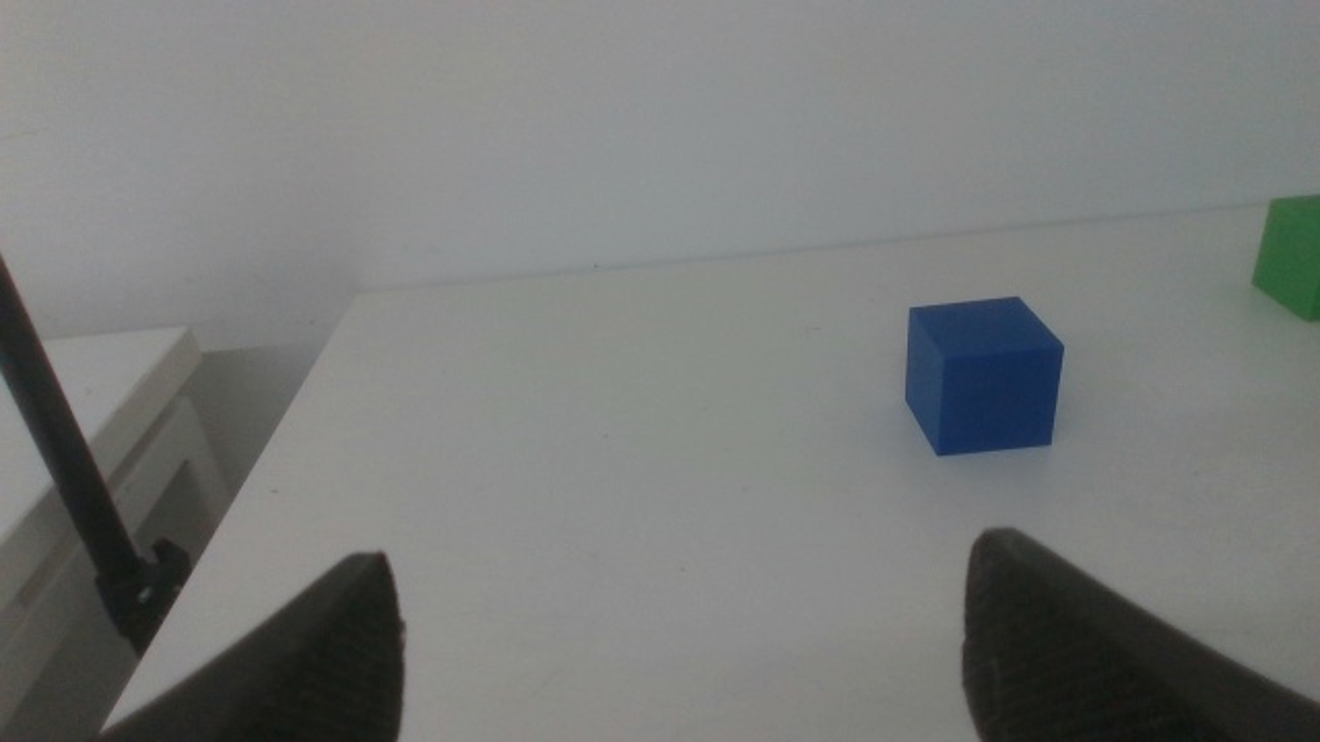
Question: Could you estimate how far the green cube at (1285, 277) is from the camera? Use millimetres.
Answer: 489 millimetres

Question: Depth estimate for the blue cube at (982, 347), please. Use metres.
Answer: 0.382 metres

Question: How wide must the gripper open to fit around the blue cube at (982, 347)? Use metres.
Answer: 0.067 metres

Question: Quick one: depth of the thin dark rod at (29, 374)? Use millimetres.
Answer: 403 millimetres

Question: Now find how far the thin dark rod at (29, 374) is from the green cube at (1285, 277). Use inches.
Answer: 23.8 inches

